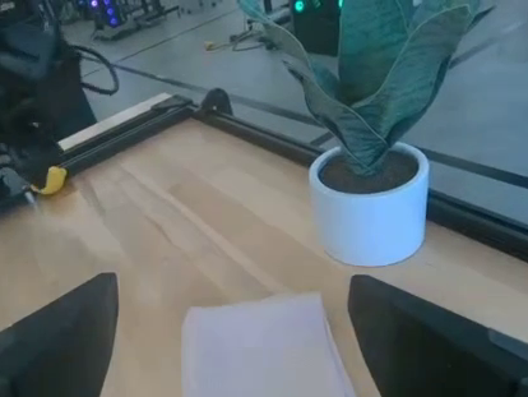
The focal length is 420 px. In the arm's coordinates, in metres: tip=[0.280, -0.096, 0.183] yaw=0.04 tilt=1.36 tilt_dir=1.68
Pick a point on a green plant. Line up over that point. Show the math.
Green plant: pixel (370, 101)
Going straight down, the gripper lands: below the image
Offset right in the image: about 0.091 m
Offset up in the image: about 0.187 m
Image right, in the arm's axes = (cos(yaw), sin(yaw)) = (cos(0.04), sin(0.04)) = (0.999, 0.040)
Image up, in the arm's axes = (-sin(yaw), cos(yaw)) = (-0.040, 0.999)
Move = offset right * image right + offset up * image up = 0.091 * (0.999, 0.040) + 0.187 * (-0.040, 0.999) = (0.083, 0.190) m
New position = tip + move = (0.280, -0.096) + (0.083, 0.190) = (0.363, 0.094) m
Distance to move = sqrt(0.083^2 + 0.190^2) = 0.207 m
Lined up before the move (within 0.02 m)? 0.207 >= 0.02, so no
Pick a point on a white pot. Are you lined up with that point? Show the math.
White pot: pixel (370, 224)
Going straight down, the gripper lands: below the image
Offset right in the image: about 0.086 m
Offset up in the image: about 0.200 m
Image right, in the arm's axes = (cos(yaw), sin(yaw)) = (cos(0.04), sin(0.04)) = (0.999, 0.040)
Image up, in the arm's axes = (-sin(yaw), cos(yaw)) = (-0.040, 0.999)
Move = offset right * image right + offset up * image up = 0.086 * (0.999, 0.040) + 0.200 * (-0.040, 0.999) = (0.078, 0.203) m
New position = tip + move = (0.280, -0.096) + (0.078, 0.203) = (0.358, 0.107) m
Distance to move = sqrt(0.078^2 + 0.203^2) = 0.217 m
Lined up (within 0.02 m)? 0.217 >= 0.02, so no
